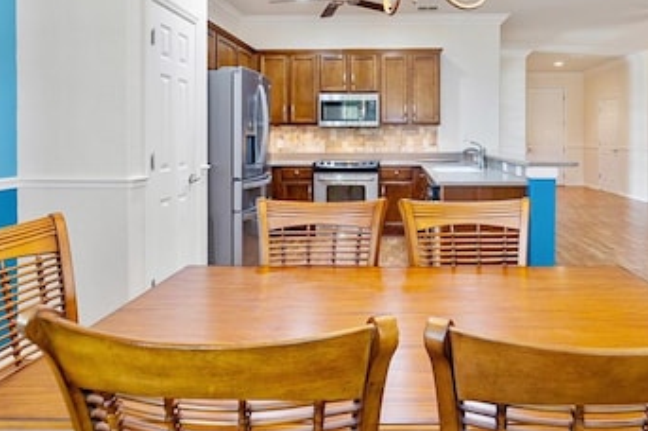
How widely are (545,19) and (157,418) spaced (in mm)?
6520

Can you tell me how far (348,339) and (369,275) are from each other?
100cm

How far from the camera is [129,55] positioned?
269cm

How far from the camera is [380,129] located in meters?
6.24

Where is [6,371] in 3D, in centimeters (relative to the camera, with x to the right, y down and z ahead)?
(-71, 34, 136)

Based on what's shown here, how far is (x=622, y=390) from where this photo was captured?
568 mm

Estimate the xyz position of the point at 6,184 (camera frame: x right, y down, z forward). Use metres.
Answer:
(-1.53, -0.18, 2.76)

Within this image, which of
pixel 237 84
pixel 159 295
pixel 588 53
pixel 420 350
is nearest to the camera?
pixel 420 350

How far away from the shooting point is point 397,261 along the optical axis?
4.81 metres

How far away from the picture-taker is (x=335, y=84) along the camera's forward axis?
5.97m

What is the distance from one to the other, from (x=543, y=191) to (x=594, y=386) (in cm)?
302

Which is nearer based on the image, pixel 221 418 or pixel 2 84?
pixel 221 418

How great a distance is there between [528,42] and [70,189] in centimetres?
674

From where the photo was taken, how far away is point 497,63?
581cm

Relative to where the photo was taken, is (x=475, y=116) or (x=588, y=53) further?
(x=588, y=53)

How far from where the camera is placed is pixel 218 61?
4696 mm

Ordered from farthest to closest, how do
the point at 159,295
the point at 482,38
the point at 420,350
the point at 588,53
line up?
the point at 588,53 > the point at 482,38 > the point at 159,295 > the point at 420,350

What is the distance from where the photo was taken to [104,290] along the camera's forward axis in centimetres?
289

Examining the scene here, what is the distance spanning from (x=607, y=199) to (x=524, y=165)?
6111 mm

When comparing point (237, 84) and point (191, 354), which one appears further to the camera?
point (237, 84)

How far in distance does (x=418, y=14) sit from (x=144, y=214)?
419 centimetres

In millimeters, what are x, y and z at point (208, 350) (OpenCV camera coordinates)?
(-120, 140, 612)

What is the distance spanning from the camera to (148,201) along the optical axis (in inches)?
118
